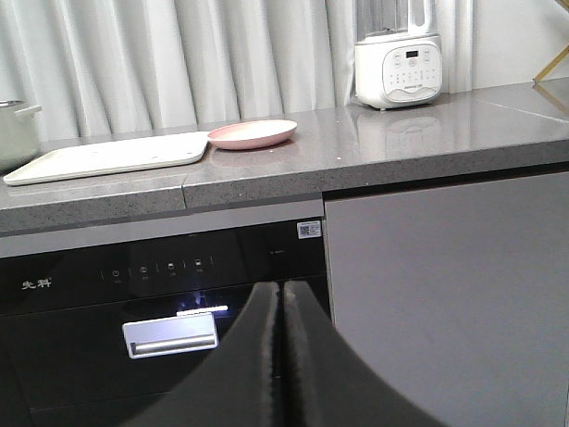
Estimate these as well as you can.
Input: From the camera's point of view, is point (16, 78) or point (431, 272) farther away?
Output: That's point (16, 78).
Input: Calculate the distance from point (68, 170) to point (505, 161). In cm, please. Round it.
Output: Roughly 80 centimetres in a straight line.
Input: Find the distance between point (427, 265) and the camera. In cm, please. Round it.
Output: 83 centimetres.
